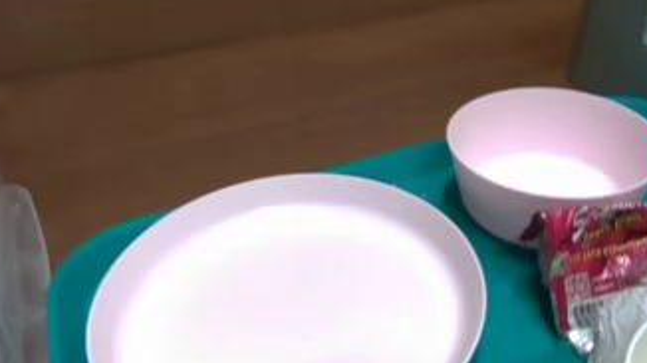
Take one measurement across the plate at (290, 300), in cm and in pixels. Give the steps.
Physical size: about 18.4 cm
Edges: (89, 319), (486, 294)
Size in pixels = sqrt((486 - 89)^2 + (319 - 294)^2) = 398 px
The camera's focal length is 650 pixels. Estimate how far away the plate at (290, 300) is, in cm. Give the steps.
Distance from the camera = focal length * physical size / size in pixels = 650 * 18.4 / 398 = 30.1 cm
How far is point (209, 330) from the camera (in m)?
0.310
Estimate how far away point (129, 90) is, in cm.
53.5
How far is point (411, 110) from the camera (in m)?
0.495
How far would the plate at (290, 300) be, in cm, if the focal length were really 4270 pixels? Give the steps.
Distance from the camera = focal length * physical size / size in pixels = 4270 * 18.4 / 398 = 197.4 cm
